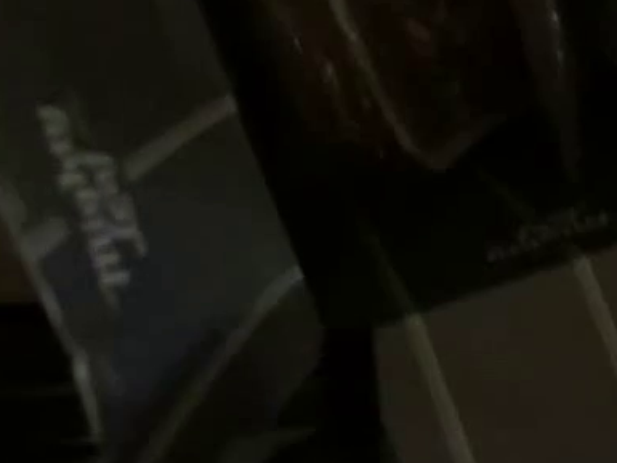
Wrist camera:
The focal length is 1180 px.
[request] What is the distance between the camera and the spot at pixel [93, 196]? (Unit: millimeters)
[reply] 145
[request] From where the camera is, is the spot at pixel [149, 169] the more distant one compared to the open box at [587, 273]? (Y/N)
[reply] N.
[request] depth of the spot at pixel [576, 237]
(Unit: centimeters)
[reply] 19.6
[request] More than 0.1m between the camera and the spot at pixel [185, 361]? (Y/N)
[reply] Y.
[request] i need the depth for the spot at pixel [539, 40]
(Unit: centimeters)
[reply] 24.5
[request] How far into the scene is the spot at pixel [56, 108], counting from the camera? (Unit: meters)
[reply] 0.143
